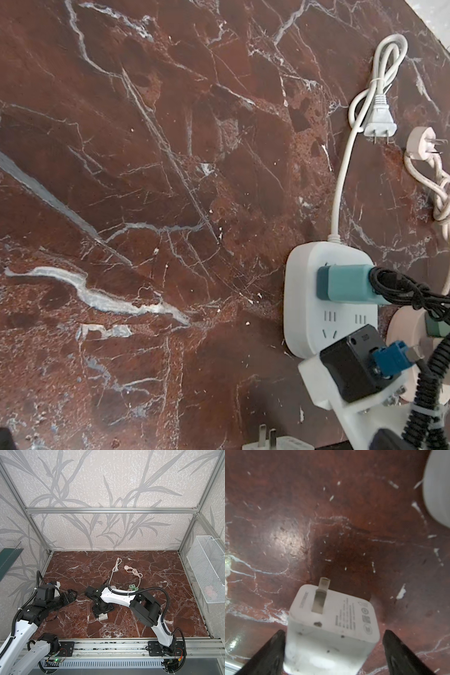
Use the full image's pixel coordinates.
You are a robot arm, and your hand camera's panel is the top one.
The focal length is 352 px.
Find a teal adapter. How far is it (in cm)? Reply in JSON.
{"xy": [346, 283], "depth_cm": 26.9}
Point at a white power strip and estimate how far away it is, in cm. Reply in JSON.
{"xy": [300, 319], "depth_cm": 29.1}
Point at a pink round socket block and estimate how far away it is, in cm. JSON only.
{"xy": [408, 329], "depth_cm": 37.3}
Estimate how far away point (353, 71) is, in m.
0.409
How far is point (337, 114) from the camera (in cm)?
38.5
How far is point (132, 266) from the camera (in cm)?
24.6
